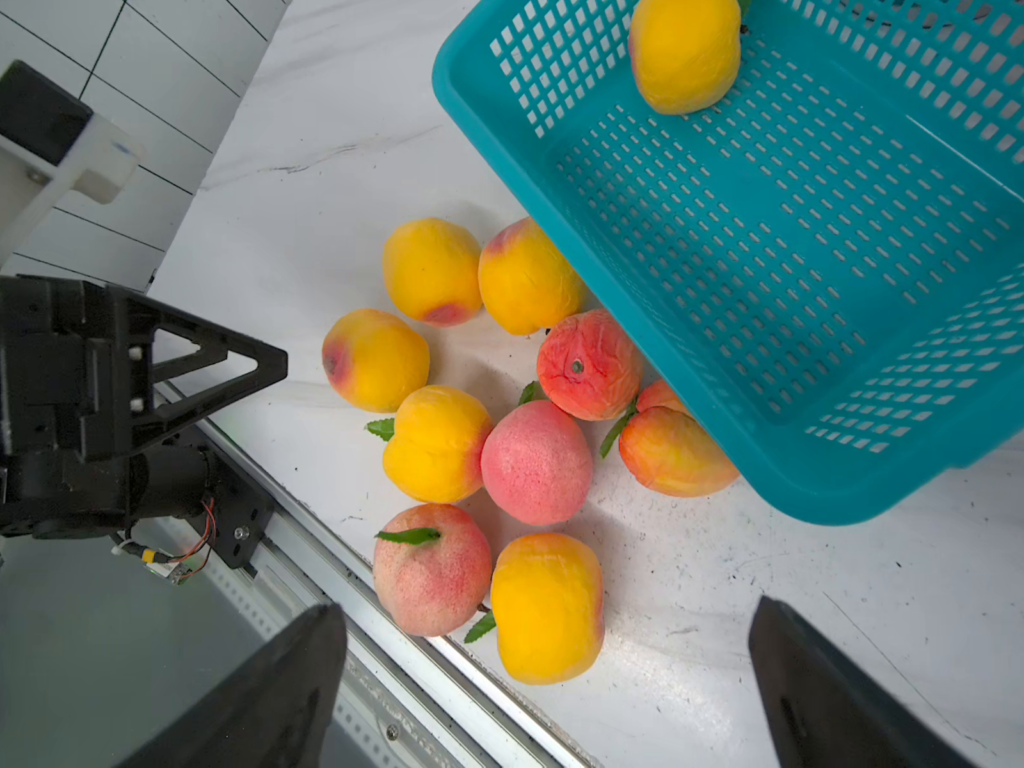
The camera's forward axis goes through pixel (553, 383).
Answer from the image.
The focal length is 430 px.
in camera coordinates (x right, y down, z forward), what is the position of the pink peach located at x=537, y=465? use inches.
Answer:
(-0.2, 1.8, 10.3)
